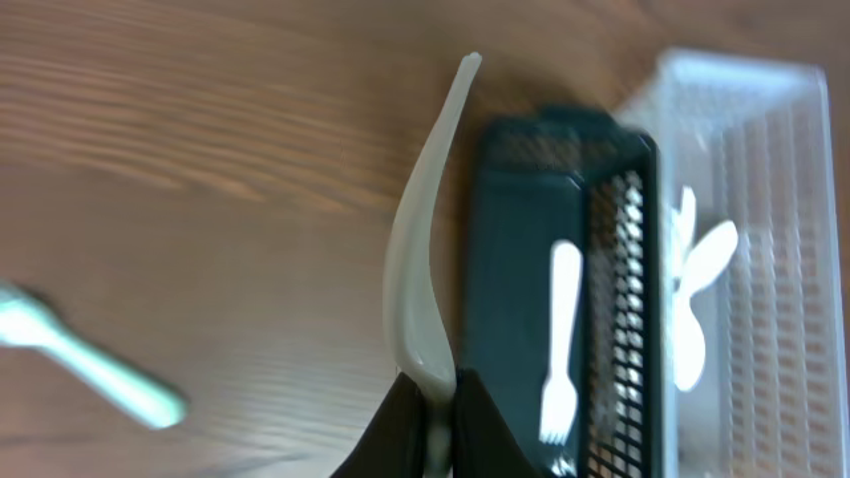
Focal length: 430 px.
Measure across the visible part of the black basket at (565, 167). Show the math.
Real size ≈ 13.7 cm
Opposite edges: (465, 294), (658, 291)
Size in the image = √((658 − 465)² + (294 − 291)²) = 193 px
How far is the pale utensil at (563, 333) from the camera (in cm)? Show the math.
Real size ≈ 16.2 cm
Opposite edges: (556, 444), (570, 241)
Size in the image = √((570 − 556)² + (444 − 241)²) = 203 px
Depth = focal length × real size / size in the image = 430 × 16.2 / 203 = 34.3 cm
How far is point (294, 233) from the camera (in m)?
0.330
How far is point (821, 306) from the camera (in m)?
0.315
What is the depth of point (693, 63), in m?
0.306
